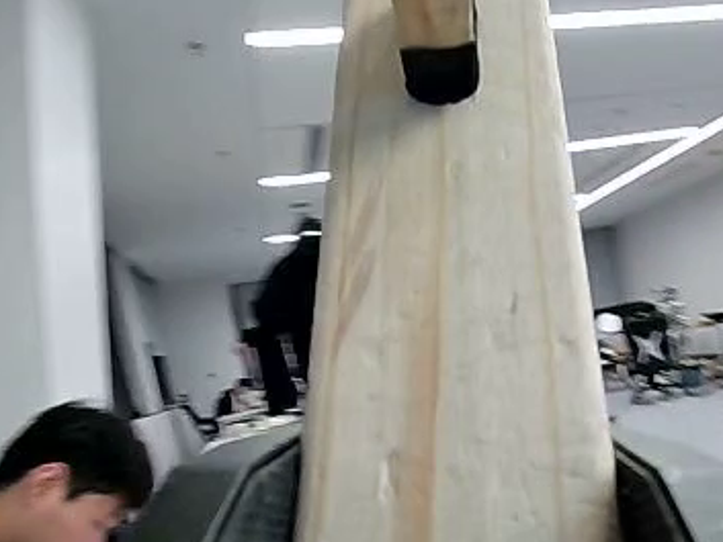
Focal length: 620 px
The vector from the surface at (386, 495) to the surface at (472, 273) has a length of 0.036 meters.
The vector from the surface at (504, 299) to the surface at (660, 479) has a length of 0.035 meters.
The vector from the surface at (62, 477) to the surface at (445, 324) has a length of 1.020 meters.
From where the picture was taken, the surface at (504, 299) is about 0.088 meters away.
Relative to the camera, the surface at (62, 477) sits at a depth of 0.949 meters.
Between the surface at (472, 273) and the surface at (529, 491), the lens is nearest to the surface at (529, 491).
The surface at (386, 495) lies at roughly 0.073 meters from the camera.
